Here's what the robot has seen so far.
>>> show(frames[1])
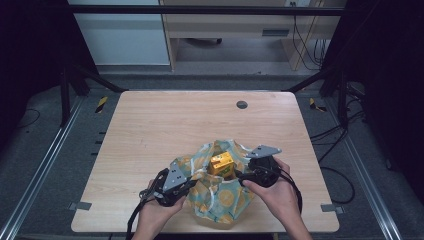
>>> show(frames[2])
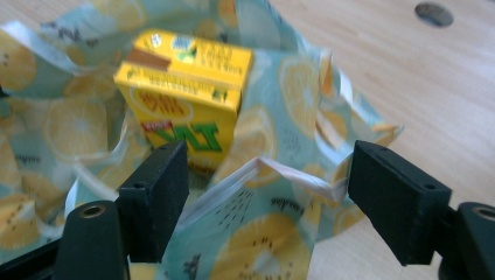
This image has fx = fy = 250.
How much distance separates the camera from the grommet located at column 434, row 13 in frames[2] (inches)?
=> 13.0 inches
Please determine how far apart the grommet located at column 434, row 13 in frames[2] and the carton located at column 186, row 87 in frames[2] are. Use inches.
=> 14.6 inches
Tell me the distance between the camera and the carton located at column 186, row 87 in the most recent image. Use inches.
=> 4.8 inches
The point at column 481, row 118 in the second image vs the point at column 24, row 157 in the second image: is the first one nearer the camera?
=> no
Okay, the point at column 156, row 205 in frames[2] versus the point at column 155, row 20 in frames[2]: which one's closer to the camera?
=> the point at column 156, row 205 in frames[2]
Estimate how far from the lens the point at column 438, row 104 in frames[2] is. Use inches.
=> 10.3 inches
